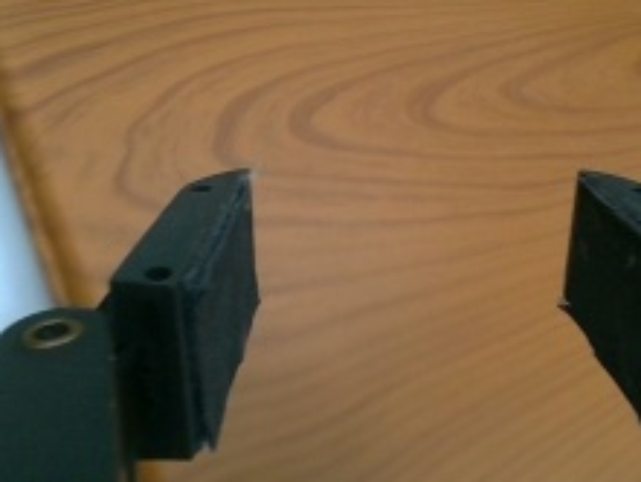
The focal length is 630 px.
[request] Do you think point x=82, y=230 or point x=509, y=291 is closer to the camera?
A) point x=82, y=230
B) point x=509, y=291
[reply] A
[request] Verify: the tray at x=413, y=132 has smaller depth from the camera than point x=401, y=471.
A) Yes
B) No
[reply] B
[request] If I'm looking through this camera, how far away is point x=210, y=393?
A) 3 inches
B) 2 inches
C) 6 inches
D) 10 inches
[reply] A
